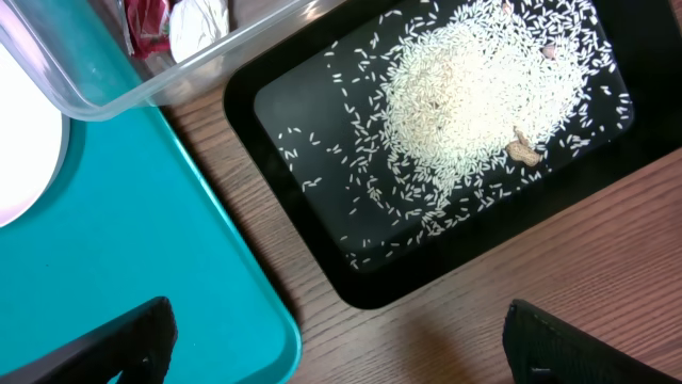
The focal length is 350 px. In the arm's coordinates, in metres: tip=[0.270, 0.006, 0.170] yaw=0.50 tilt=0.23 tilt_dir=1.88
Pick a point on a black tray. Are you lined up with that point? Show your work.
Black tray: pixel (637, 22)
Spot straight below the gripper: (329, 189)
Gap right in the image ≈ 0.204 m
Gap up in the image ≈ 0.115 m
Image right, in the arm's axes = (cos(yaw), sin(yaw)) = (cos(0.50), sin(0.50)) = (0.878, 0.479)
Image up, in the arm's axes = (-sin(yaw), cos(yaw)) = (-0.479, 0.878)
Move = gap right · image right + gap up · image up = 0.204 · (0.878, 0.479) + 0.115 · (-0.479, 0.878) = (0.124, 0.199) m
New position = tip + move = (0.270, 0.006) + (0.124, 0.199) = (0.394, 0.205) m
Length of the move = √(0.124² + 0.199²) = 0.234 m
Lined up (within 0.02 m)? 0.234 ≥ 0.02, so no
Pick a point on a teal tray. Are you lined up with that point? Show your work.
Teal tray: pixel (126, 238)
Spot straight below the gripper: (329, 189)
Gap right in the image ≈ -0.160 m
Gap up in the image ≈ -0.039 m
Image right, in the arm's axes = (cos(yaw), sin(yaw)) = (cos(0.50), sin(0.50)) = (0.878, 0.479)
Image up, in the arm's axes = (-sin(yaw), cos(yaw)) = (-0.479, 0.878)
Move = gap right · image right + gap up · image up = -0.160 · (0.878, 0.479) + (-0.039) · (-0.479, 0.878) = (-0.122, -0.111) m
New position = tip + move = (0.270, 0.006) + (-0.122, -0.111) = (0.148, -0.105) m
Length of the move = √((-0.122)² + (-0.111)²) = 0.165 m
Lined up (within 0.02 m)? 0.165 ≥ 0.02, so no
